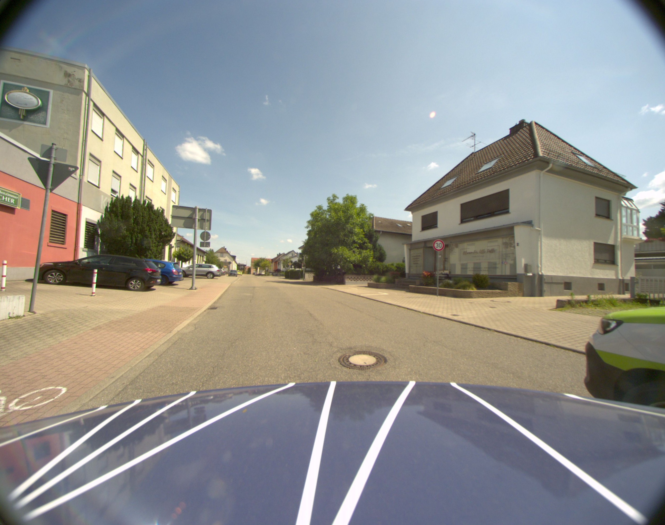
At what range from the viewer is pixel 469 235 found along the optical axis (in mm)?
15442

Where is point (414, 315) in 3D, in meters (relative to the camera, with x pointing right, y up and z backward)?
(2.81, -1.73, -8.07)

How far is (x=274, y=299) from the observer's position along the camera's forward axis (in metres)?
11.9

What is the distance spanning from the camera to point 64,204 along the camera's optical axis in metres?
11.5

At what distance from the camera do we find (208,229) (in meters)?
13.7

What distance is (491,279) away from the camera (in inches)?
559

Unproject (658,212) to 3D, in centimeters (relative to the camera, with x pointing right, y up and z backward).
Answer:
(7033, 1132, -5061)

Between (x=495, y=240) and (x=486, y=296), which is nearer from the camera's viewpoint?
(x=486, y=296)

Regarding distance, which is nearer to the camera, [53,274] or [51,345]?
[51,345]

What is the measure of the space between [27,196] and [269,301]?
10.6 meters

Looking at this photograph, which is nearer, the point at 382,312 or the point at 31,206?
the point at 382,312

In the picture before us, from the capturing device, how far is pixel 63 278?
9.36 meters

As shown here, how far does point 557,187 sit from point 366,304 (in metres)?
13.3

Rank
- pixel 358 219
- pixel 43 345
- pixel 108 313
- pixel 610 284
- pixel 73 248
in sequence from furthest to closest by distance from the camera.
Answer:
pixel 358 219 → pixel 610 284 → pixel 73 248 → pixel 108 313 → pixel 43 345

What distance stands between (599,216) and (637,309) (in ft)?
31.5

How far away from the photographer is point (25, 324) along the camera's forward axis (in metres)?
4.94

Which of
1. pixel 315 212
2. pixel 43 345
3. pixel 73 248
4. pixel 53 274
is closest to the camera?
pixel 43 345

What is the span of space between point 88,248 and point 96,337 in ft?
41.8

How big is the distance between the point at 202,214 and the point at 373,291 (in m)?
11.7

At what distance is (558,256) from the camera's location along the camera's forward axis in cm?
1330

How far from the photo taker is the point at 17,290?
8091 mm

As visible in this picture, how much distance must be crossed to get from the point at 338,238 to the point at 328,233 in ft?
3.74

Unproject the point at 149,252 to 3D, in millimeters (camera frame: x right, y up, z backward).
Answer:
(-11703, 808, -14819)
